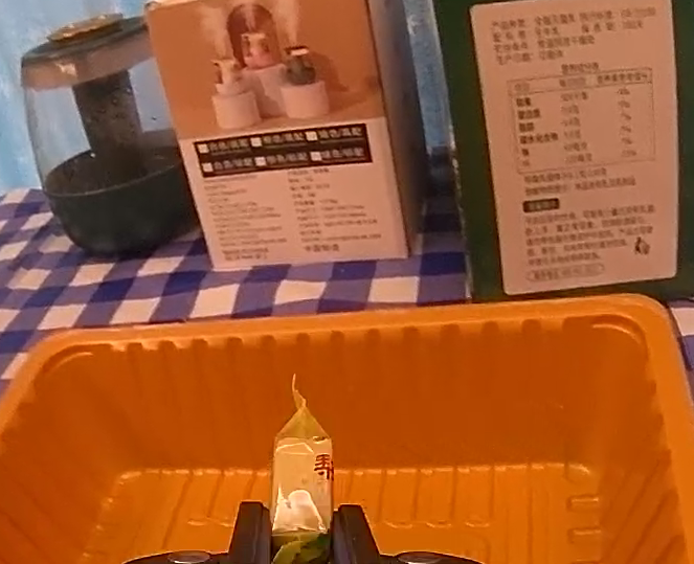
Is the surface at x=387, y=539 in excess of 20 cm from the lens? Yes or no?
yes
What's the camera depth reading for the surface at x=629, y=454? No need to be exact.
about 27 cm
How far from the camera would you say the surface at x=562, y=111 is? No need to be exact.
about 35 cm
How far does the camera sit from the surface at x=608, y=395? No need to be exact.
about 29 cm
Has the surface at x=429, y=201 got more than 100 cm of space between it and the camera? Yes or no?
no
So how much further back is the surface at x=50, y=70 than the surface at x=661, y=240, then? No need to be exact.
about 13 cm
Measure the straight-line distance from the surface at x=661, y=240 to the surface at x=608, y=395. No need to be exact.
about 13 cm
Please compute the straight-line distance between the surface at x=429, y=201 and the surface at x=562, y=111. No need to be exact.
about 19 cm
